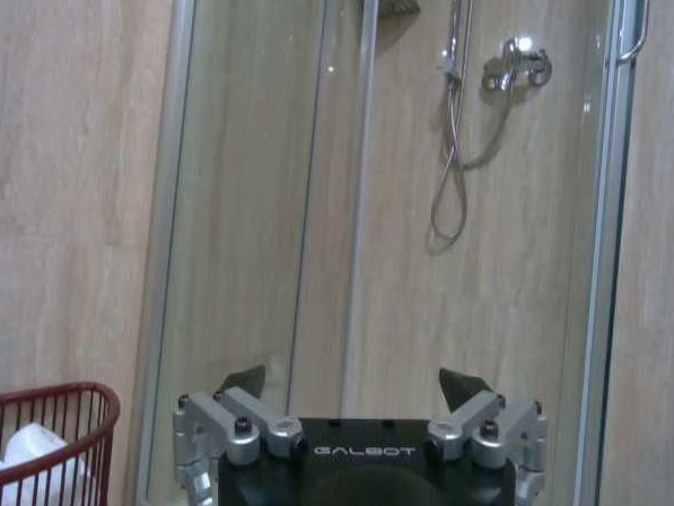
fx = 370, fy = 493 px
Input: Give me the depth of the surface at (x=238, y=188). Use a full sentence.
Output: The distance from the camera to the surface at (x=238, y=188) is 88.0 cm.
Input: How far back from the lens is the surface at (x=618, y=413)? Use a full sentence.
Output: The z-distance from the camera to the surface at (x=618, y=413) is 104.9 cm.
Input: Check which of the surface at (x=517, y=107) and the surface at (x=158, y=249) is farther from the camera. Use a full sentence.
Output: Between the surface at (x=517, y=107) and the surface at (x=158, y=249), the one lying at greater depth is the surface at (x=517, y=107).
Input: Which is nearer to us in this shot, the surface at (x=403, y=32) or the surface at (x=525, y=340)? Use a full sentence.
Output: Of the surface at (x=403, y=32) and the surface at (x=525, y=340), nearest the camera position is the surface at (x=525, y=340).
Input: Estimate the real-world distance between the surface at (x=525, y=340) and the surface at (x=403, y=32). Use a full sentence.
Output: distance from the surface at (x=525, y=340) to the surface at (x=403, y=32) is roughly 98.9 cm
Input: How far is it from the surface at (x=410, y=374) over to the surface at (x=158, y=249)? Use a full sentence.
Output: The surface at (x=410, y=374) and the surface at (x=158, y=249) sit about 92.0 cm from each other.
